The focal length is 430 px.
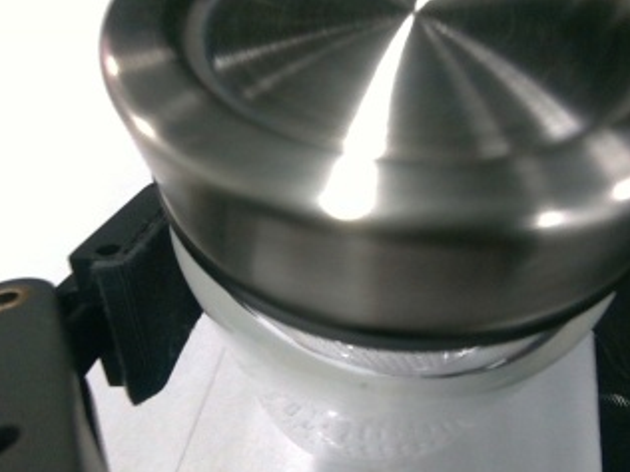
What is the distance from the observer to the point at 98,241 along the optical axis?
0.262ft

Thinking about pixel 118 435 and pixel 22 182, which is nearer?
pixel 118 435

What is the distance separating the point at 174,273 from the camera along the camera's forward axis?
0.289 ft

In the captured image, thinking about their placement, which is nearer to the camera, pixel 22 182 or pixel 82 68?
pixel 22 182

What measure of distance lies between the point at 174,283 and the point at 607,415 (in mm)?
252

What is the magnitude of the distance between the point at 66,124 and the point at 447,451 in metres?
0.32

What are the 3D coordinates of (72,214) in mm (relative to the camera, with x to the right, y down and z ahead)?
(-149, -14, 281)

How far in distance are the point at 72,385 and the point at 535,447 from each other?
225mm

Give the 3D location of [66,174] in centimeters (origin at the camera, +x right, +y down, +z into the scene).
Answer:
(-16.1, -4.0, 29.7)

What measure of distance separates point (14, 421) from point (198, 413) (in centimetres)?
18.2

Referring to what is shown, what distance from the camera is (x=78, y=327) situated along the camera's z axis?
0.08m

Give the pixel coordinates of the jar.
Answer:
[411,407]

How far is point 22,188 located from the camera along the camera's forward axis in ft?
0.95

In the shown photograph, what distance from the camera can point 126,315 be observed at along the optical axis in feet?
0.26

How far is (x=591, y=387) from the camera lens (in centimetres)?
22.3

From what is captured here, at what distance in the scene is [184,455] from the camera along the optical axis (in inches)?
8.32

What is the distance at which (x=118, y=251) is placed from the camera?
0.255 ft

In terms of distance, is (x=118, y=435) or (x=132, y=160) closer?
(x=118, y=435)
